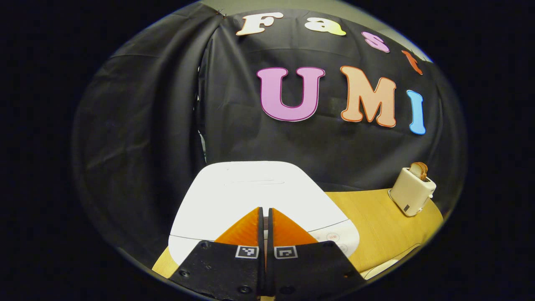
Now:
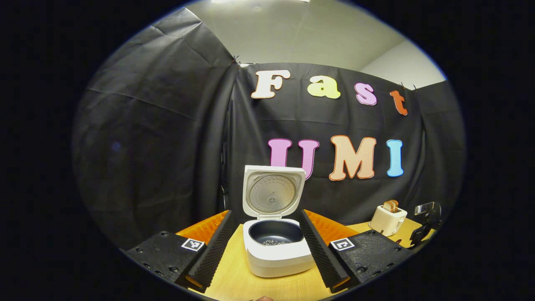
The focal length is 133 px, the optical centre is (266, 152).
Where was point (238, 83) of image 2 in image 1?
[222, 28]
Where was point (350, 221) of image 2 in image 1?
[366, 184]
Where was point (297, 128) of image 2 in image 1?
[294, 56]
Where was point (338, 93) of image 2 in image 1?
[343, 32]
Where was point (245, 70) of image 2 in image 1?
[231, 17]
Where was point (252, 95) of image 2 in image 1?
[237, 33]
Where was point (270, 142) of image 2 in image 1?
[259, 73]
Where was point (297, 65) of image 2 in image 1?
[292, 10]
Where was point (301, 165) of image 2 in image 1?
[301, 98]
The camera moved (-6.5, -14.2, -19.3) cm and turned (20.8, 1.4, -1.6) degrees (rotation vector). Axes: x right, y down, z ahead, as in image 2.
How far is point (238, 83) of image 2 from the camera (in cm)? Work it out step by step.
Match in image 1: (222, 28)
Lens distortion: too large to triangulate
Estimated depth ≈ 92.1 cm
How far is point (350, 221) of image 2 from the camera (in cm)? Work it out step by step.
Match in image 1: (366, 184)
Lens distortion: too large to triangulate
Estimated depth ≈ 67.6 cm
